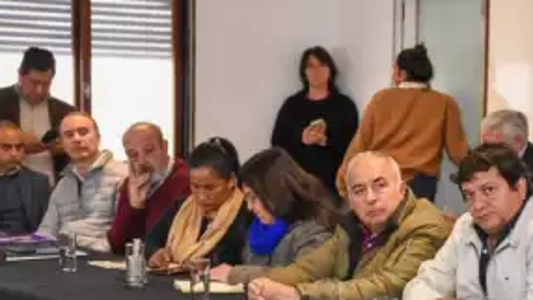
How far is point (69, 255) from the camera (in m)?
4.500
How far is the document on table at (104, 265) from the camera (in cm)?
462.7
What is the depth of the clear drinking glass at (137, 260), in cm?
404.3
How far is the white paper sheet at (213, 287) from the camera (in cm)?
396.9
